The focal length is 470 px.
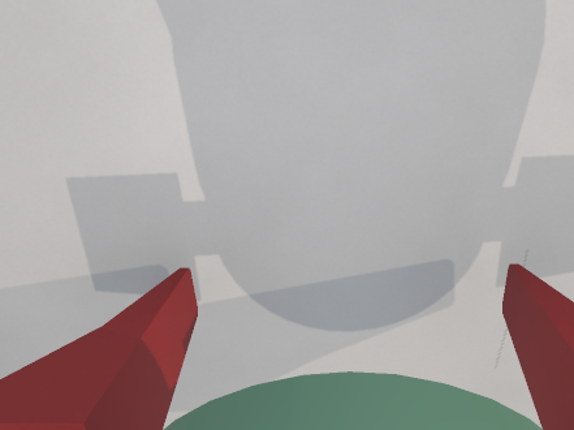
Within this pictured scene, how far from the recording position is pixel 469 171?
0.113 m

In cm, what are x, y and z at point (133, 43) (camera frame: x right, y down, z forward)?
(-3.3, -3.8, 10.5)

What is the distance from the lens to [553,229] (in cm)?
11.9

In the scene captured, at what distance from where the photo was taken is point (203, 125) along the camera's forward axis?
4.44 inches

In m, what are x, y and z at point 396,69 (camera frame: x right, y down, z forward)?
(0.025, -0.033, 0.103)

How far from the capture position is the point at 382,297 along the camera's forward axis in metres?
0.132

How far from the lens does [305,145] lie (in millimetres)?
113

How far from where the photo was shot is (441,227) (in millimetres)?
121

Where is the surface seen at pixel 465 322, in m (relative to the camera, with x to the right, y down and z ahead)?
(0.051, 0.031, 0.134)

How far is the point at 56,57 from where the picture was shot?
10.8 centimetres

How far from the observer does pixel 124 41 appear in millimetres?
105

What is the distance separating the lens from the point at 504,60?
0.101m
